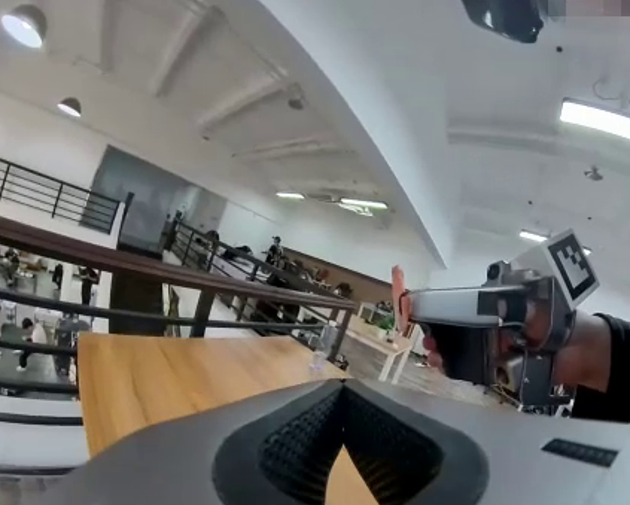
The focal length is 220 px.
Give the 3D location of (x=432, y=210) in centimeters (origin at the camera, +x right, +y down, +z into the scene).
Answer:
(137.9, -51.9, 245.6)

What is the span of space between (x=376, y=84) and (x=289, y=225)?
564.9 centimetres

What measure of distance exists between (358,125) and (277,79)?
2.471m

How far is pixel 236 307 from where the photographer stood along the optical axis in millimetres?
2863

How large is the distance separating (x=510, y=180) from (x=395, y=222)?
277.0 centimetres

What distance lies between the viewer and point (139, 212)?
182.94 inches

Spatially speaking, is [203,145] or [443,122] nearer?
[443,122]

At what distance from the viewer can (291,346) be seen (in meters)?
1.059

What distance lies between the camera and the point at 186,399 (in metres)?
0.477

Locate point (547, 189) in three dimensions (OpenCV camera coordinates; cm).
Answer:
(309.2, -94.6, 212.3)

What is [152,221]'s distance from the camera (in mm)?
4928

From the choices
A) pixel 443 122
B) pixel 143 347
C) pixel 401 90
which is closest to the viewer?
pixel 143 347

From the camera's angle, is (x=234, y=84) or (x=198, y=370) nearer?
(x=198, y=370)

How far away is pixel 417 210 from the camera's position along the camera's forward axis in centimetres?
209.8

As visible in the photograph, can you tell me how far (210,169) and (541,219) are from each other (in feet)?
22.864

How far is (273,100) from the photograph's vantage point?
10.803 ft

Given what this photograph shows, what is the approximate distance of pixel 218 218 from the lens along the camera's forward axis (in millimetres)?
6045

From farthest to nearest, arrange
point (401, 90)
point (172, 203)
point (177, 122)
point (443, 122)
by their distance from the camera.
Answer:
point (172, 203), point (177, 122), point (443, 122), point (401, 90)

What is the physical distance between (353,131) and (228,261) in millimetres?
2521

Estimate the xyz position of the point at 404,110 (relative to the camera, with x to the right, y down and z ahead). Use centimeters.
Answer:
(68.5, -115.8, 159.6)

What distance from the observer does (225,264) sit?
3494mm

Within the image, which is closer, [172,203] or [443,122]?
[443,122]

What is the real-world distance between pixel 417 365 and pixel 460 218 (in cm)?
298.6
